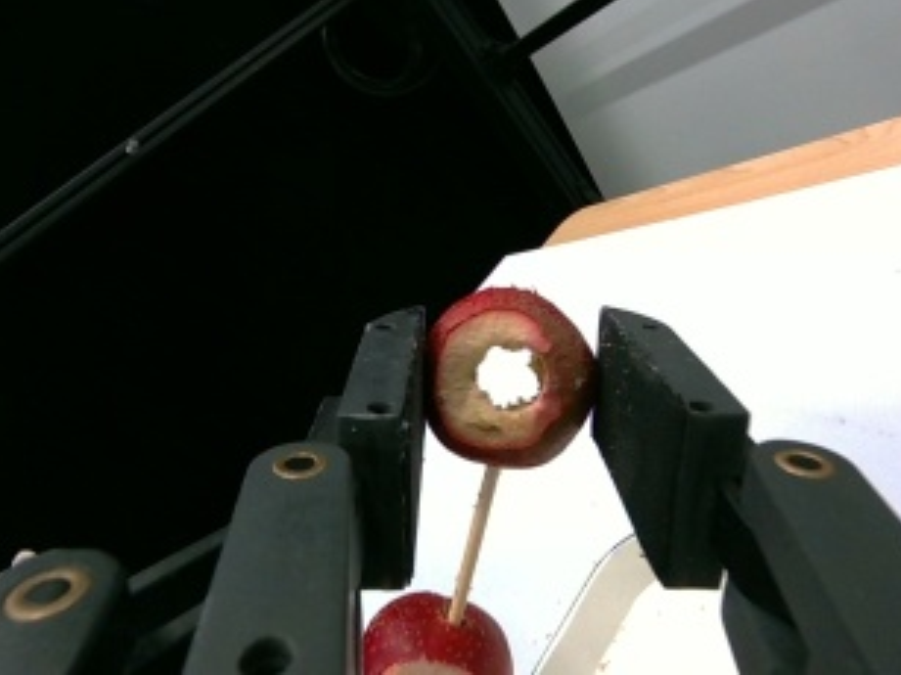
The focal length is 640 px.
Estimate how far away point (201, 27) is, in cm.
118.8
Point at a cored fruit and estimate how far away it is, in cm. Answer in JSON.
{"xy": [515, 435], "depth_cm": 8.3}
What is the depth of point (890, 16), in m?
1.205
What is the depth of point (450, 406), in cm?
8.4
